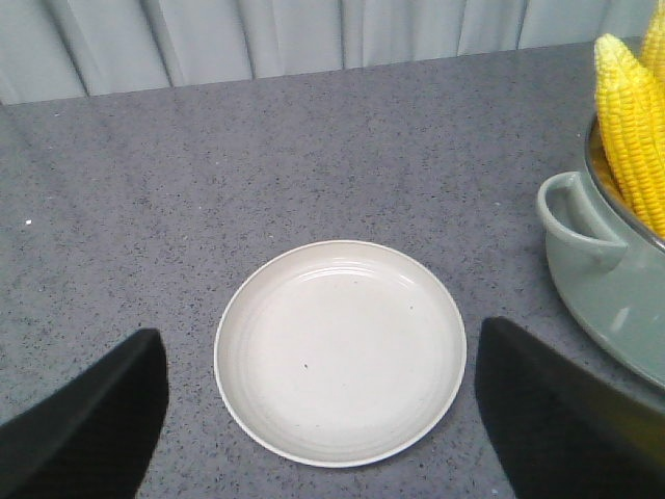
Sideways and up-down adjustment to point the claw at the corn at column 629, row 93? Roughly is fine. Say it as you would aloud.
Right twenty centimetres and up three centimetres
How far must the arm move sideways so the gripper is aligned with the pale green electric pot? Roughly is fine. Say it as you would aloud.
Right nineteen centimetres
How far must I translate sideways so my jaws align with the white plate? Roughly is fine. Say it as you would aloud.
Right two centimetres
